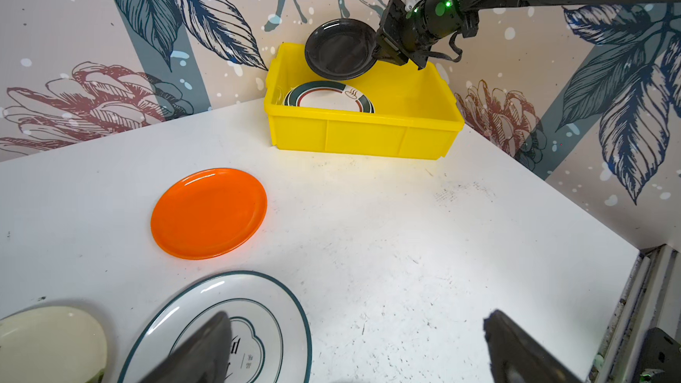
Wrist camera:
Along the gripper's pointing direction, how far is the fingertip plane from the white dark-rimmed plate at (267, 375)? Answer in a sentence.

Moving straight along its axis, the tool tip reaches the level of the white dark-rimmed plate at (267, 375) after 0.095 meters.

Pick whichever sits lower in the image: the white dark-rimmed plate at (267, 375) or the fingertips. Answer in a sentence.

In the image, the white dark-rimmed plate at (267, 375) appears lower than the fingertips.

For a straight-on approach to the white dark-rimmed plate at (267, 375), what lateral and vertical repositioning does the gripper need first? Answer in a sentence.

For a straight-on approach to the white dark-rimmed plate at (267, 375), shift the end effector 0.096 meters to the left and 0.217 meters down.

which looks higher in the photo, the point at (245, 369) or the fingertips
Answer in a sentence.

In the photo, the fingertips appear higher than the point at (245, 369).

